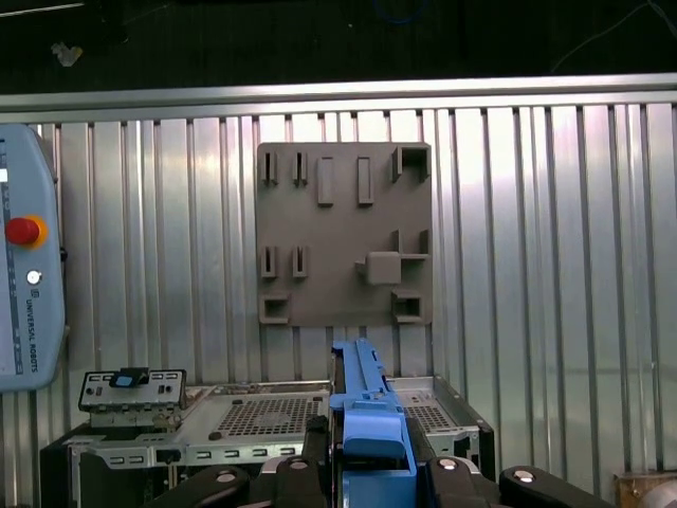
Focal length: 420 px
closer: the case or the holder plate	the case
the control tablet depth from viewpoint	452 mm
the holder plate width across	202 mm
